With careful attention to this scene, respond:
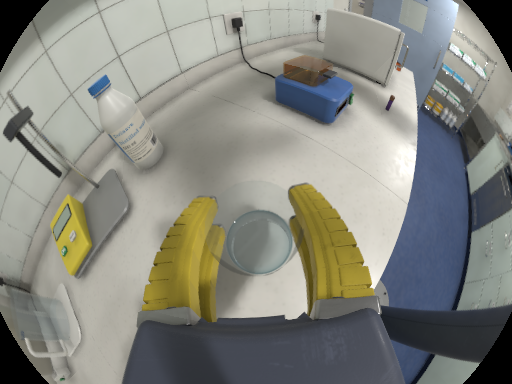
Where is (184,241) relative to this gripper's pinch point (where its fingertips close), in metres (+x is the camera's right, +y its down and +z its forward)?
(-0.040, 0.009, -0.056)

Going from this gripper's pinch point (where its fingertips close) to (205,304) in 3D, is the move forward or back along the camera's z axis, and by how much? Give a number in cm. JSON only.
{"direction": "back", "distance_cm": 6.4}

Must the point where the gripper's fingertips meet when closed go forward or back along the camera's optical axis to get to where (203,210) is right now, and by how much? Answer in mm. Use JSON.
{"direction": "back", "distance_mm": 25}

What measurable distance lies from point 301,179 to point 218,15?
58.4cm

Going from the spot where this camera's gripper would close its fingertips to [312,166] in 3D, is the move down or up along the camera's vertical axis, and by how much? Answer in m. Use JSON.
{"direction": "up", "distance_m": 0.062}

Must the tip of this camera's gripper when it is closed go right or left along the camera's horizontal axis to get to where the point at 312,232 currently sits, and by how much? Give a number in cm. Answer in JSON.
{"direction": "right", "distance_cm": 3.1}

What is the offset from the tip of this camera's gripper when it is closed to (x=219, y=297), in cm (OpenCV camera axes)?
(-4.5, 11.4, 3.9)

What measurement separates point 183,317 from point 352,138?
36.2 cm

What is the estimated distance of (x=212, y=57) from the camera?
438 millimetres

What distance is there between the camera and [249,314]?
0.565 feet

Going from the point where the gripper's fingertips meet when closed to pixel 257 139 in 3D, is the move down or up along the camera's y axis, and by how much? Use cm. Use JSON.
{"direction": "up", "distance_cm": 11.7}

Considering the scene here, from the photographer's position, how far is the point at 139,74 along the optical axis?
305mm

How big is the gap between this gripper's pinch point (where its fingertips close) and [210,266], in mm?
58

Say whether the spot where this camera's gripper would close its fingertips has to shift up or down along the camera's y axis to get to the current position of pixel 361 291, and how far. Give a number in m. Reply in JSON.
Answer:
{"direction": "down", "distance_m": 0.017}

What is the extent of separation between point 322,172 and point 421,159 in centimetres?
213.0

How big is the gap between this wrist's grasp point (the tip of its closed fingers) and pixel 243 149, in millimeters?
178

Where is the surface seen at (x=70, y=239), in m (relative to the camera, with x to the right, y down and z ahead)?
(-0.370, 0.095, 0.183)

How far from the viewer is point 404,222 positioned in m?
1.022

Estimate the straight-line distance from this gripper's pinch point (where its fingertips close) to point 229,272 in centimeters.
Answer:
10.5

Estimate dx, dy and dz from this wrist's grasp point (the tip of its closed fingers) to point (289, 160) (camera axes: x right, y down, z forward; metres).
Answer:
(0.056, -0.072, 0.129)
